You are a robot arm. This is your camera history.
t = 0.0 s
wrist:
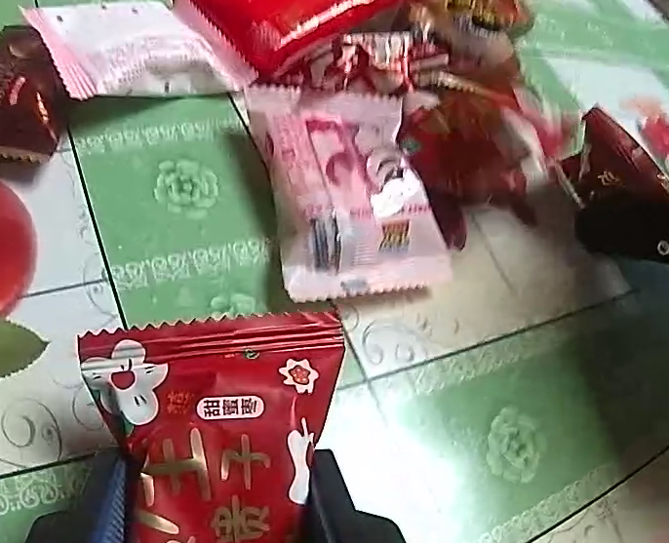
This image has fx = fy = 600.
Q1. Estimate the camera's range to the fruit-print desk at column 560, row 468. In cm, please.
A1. 17.1

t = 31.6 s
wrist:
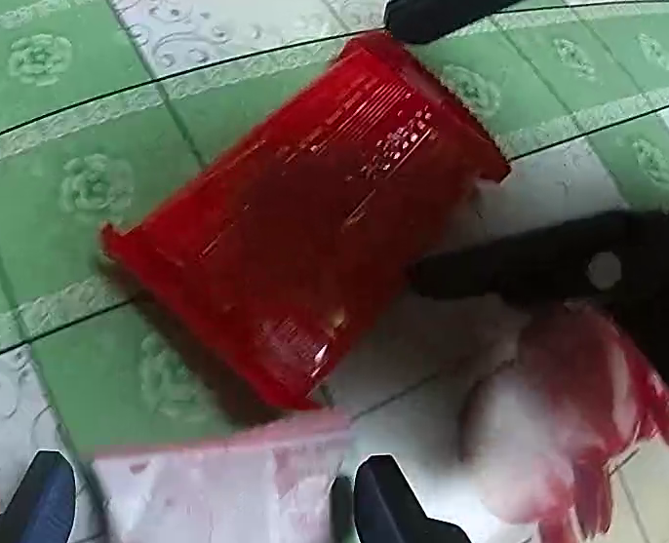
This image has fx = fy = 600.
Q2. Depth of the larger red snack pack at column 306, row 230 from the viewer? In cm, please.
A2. 13.9

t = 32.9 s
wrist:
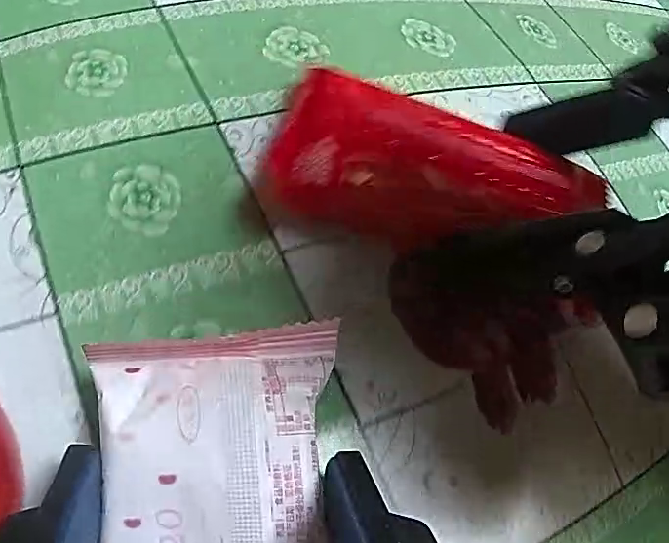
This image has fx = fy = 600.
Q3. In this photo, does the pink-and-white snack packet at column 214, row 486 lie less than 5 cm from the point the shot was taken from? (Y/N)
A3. N

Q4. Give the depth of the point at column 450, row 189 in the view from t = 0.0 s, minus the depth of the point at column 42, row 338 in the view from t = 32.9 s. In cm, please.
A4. 8.5

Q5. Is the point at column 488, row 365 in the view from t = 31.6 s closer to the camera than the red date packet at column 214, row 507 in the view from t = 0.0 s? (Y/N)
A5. N

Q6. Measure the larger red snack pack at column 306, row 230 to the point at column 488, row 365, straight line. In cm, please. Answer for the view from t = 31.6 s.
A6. 5.9

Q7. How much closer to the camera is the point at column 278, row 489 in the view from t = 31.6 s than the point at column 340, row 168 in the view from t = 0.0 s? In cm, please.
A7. 5.5

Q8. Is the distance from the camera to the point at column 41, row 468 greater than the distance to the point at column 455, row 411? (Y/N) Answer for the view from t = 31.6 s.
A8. N

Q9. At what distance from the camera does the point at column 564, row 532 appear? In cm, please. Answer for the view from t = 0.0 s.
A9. 16.0

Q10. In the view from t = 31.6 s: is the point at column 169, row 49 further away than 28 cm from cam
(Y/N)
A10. N

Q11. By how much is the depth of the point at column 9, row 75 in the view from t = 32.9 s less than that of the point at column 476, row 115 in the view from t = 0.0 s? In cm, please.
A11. 3.6

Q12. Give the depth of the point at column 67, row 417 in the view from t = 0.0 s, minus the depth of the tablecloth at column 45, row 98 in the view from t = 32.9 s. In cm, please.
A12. -3.2

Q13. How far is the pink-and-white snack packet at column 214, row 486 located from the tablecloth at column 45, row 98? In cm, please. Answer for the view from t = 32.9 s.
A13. 12.5

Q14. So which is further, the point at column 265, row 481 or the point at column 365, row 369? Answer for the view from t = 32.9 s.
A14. point at column 365, row 369

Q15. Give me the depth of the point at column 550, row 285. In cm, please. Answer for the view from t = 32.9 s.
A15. 13.8

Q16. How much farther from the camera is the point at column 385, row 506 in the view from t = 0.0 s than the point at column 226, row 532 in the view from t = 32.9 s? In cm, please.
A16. 3.9

